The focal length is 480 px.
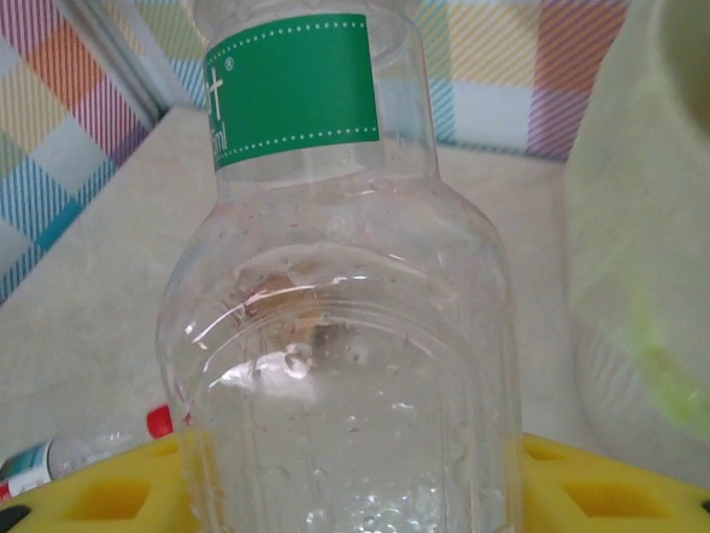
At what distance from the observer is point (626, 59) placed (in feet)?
0.560

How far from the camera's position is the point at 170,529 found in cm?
5.7

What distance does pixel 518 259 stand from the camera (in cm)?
47.7

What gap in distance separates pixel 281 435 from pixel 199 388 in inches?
0.58

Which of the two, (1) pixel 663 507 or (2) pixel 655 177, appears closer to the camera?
(1) pixel 663 507

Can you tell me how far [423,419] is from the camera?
6.6 cm

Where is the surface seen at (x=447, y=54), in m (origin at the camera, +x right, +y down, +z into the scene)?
(0.098, -0.224, 0.504)

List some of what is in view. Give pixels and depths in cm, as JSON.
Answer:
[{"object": "pale-yellow bin", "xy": [663, 226], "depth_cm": 15.8}]

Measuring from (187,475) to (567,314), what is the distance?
0.425 m

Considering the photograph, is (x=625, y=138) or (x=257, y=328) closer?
(x=257, y=328)

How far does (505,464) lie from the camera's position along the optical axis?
0.070 metres

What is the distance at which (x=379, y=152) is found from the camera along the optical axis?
0.072 m

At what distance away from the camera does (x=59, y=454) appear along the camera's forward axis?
0.404 metres

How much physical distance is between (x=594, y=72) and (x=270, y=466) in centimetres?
50.7

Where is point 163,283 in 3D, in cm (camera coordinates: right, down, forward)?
(-22.8, 2.1, 56.2)

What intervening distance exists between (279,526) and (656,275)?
16.8 centimetres

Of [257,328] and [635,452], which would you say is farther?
[635,452]

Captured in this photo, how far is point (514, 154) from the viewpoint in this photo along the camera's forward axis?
0.565 meters
